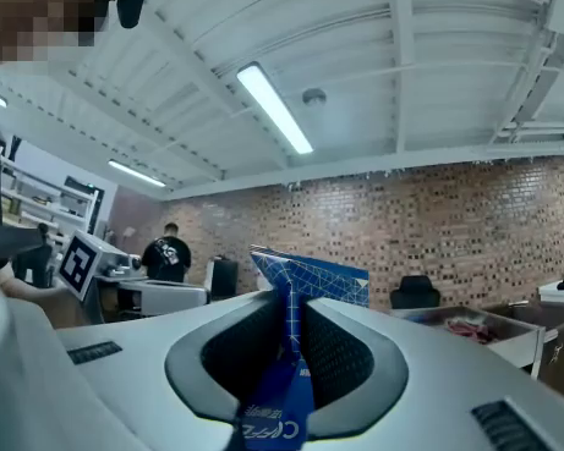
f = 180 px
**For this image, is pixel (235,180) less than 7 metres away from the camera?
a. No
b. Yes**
b

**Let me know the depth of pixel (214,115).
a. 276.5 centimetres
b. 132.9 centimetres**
a

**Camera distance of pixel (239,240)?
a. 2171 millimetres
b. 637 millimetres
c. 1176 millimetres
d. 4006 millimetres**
d

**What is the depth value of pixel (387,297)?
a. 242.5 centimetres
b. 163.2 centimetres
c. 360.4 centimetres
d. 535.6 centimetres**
a

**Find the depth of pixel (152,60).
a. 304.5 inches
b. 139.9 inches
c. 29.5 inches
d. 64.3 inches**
d

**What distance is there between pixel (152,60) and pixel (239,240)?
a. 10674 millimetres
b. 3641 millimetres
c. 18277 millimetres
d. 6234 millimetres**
b

